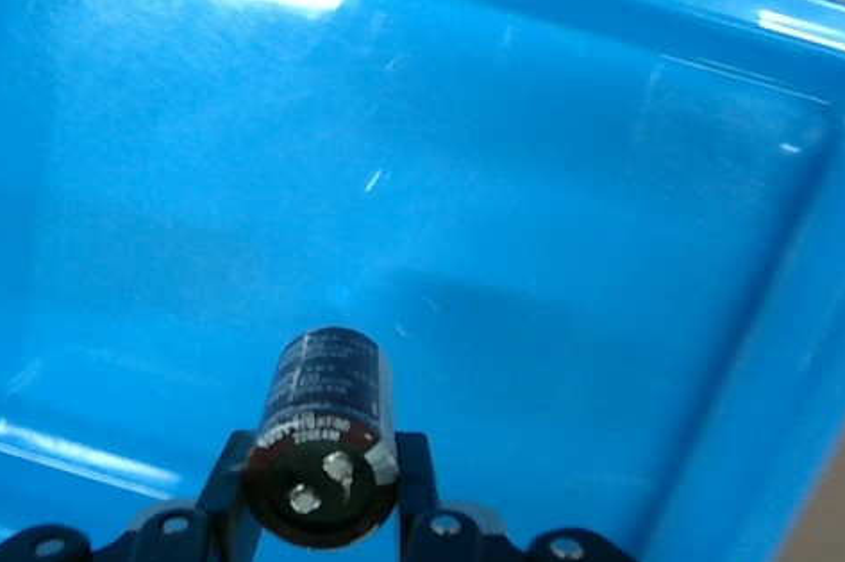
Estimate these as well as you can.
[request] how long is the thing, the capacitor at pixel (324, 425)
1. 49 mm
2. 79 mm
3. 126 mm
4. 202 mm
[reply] 1. 49 mm
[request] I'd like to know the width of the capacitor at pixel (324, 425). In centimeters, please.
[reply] 2.8 cm
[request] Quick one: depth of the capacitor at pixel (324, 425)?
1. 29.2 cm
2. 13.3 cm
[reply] 2. 13.3 cm
